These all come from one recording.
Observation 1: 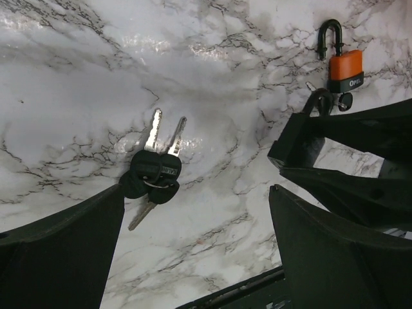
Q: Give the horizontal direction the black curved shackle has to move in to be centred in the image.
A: left
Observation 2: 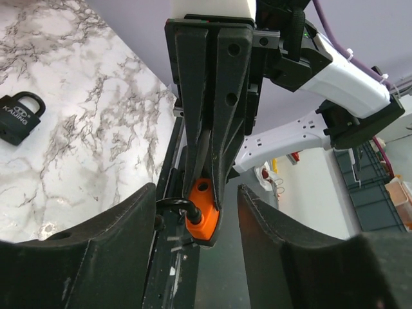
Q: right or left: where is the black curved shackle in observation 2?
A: left
